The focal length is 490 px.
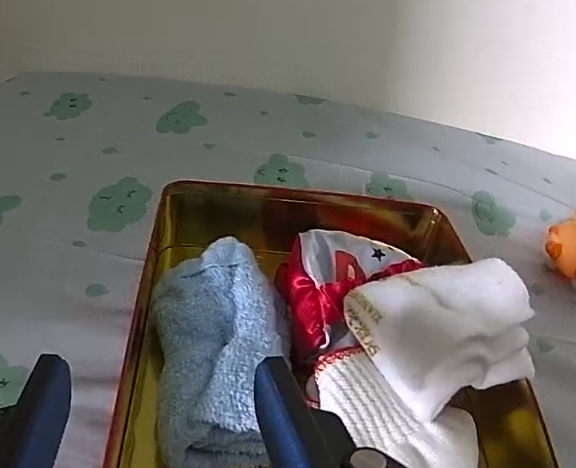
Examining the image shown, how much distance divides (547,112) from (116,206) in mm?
469

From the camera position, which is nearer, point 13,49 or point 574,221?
point 574,221

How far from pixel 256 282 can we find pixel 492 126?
1.329 ft

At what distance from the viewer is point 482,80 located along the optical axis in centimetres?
48.9

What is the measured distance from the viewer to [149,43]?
518 mm

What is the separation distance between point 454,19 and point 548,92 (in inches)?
5.37

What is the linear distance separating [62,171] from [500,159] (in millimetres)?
433

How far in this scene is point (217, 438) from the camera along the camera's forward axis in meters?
0.175

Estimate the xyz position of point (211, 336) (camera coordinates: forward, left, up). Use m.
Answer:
(0.216, 0.034, -0.046)

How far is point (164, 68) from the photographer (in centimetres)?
53.3

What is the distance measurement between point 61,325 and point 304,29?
391 millimetres

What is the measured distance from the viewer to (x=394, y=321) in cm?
19.7

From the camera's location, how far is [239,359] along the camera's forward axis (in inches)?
7.69

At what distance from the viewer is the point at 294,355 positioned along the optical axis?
231 mm

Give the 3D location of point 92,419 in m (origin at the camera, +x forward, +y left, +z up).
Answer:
(0.196, 0.084, -0.084)

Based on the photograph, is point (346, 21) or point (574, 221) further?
point (346, 21)

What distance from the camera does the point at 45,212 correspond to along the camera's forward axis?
316mm

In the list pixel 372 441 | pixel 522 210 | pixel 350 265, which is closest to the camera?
pixel 372 441

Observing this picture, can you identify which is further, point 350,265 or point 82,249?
point 82,249

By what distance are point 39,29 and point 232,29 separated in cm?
25.1

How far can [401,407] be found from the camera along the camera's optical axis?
0.619ft

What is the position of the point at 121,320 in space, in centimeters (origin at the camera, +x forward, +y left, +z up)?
(25.2, 8.9, -4.8)

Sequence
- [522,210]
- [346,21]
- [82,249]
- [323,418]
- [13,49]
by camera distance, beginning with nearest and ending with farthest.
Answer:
1. [323,418]
2. [82,249]
3. [522,210]
4. [346,21]
5. [13,49]
